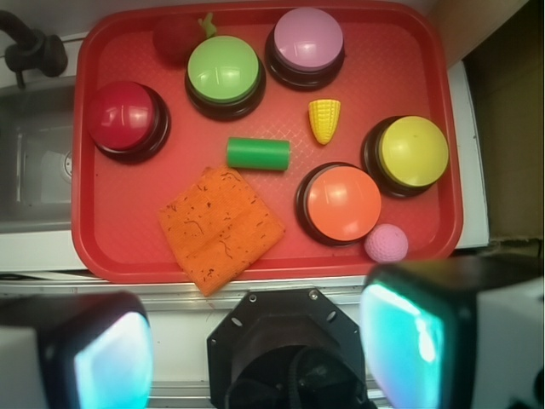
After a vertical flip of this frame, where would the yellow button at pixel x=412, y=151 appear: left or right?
right
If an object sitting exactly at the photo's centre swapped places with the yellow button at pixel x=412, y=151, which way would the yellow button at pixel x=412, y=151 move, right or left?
left
